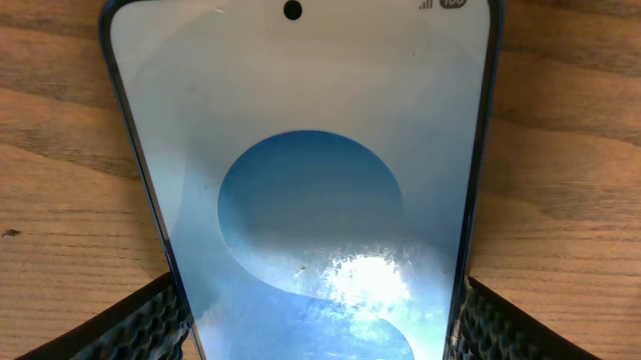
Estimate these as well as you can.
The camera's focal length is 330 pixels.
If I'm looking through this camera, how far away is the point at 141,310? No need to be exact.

It's 0.07 metres away.

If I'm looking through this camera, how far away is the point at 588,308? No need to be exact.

It's 0.10 metres away.

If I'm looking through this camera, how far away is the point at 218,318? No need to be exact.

It's 0.09 metres away.

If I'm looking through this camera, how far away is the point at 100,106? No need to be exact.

It's 0.07 metres away.

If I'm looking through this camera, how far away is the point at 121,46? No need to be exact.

It's 0.06 metres away.

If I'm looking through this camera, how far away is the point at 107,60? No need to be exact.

It's 0.07 metres away.

